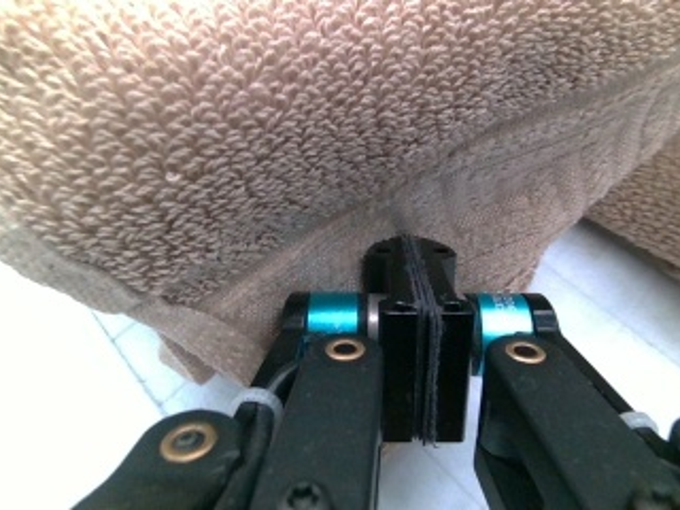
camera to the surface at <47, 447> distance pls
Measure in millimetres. The camera is 116 mm from the surface at <47, 447>.
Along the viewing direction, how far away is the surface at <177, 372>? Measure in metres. Estimated at 0.121 m.
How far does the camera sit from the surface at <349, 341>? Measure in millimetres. It's about 74 mm away.
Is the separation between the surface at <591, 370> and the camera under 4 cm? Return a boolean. False
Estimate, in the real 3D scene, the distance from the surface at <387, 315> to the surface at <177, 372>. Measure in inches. ~2.7 in
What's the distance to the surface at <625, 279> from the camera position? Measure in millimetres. 121 mm from the camera.
